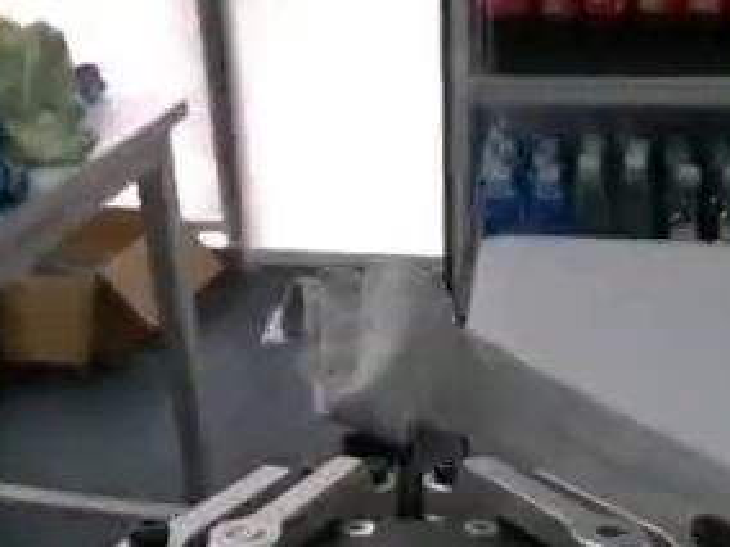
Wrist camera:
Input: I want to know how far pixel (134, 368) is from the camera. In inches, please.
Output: 75.2 in
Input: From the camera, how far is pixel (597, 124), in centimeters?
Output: 148.5 cm
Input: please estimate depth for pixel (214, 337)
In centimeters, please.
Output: 201.1 cm
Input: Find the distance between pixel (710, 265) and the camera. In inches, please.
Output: 22.5 in
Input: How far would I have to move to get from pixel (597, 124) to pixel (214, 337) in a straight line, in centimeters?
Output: 101.5 cm
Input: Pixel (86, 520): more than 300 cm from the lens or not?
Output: no
